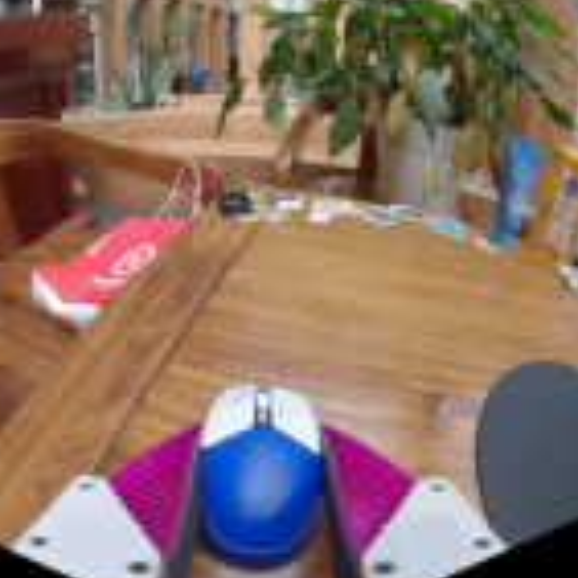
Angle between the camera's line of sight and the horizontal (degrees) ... 35
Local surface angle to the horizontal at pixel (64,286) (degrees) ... 18
